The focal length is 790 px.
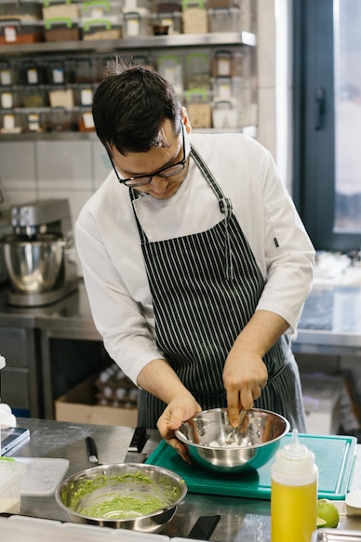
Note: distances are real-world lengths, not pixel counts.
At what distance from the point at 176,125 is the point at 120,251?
0.39 metres

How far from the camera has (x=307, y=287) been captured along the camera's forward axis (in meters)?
1.90

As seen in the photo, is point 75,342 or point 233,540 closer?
point 233,540

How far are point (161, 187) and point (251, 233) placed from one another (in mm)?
309

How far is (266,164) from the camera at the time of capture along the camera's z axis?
6.45ft

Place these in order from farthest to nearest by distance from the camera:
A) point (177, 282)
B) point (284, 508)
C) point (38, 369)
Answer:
point (38, 369), point (177, 282), point (284, 508)

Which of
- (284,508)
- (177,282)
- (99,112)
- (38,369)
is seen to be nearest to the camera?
(284,508)

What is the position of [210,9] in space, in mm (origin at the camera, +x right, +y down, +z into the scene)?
(117, -1014, 3071)

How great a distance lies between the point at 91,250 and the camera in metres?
1.92

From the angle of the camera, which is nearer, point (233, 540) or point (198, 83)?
point (233, 540)

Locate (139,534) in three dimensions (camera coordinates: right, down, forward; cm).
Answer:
(-6, 36, 109)

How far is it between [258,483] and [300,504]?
34cm

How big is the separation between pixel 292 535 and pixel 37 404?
6.61 ft

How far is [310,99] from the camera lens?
11.9 ft

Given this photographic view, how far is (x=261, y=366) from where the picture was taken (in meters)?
1.67

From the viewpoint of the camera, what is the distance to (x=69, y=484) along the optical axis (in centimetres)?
146

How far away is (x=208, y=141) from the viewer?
6.54 feet

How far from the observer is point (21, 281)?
10.7ft

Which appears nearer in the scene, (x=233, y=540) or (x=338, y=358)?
(x=233, y=540)

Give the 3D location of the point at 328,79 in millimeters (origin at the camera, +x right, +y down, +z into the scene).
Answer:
(673, -869, 3587)

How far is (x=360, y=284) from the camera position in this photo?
3.30 m

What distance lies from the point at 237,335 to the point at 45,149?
6.60 ft

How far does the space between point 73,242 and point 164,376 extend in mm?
1966
